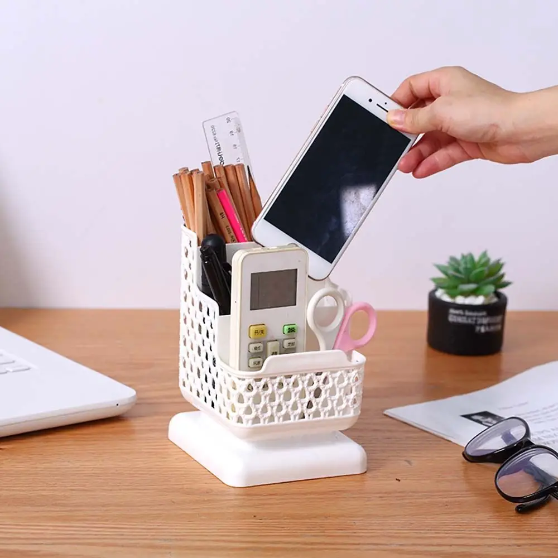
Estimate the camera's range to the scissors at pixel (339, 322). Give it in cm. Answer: Measured from the camera, the scissors at pixel (339, 322) is 97.7 cm away.
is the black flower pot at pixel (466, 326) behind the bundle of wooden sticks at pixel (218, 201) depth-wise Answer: Yes
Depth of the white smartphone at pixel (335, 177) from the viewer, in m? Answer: The range from the camera to the white smartphone at pixel (335, 177) is 1.010 m.
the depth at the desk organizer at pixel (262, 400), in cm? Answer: Relative to the camera, the desk organizer at pixel (262, 400) sits at a depth of 95.3 cm.
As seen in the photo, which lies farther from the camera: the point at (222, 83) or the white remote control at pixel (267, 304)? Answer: Seen from the camera, of the point at (222, 83) and the white remote control at pixel (267, 304) the further one is the point at (222, 83).
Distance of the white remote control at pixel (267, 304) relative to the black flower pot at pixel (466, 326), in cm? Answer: distance from the black flower pot at pixel (466, 326) to the white remote control at pixel (267, 304) is roughly 36.5 cm
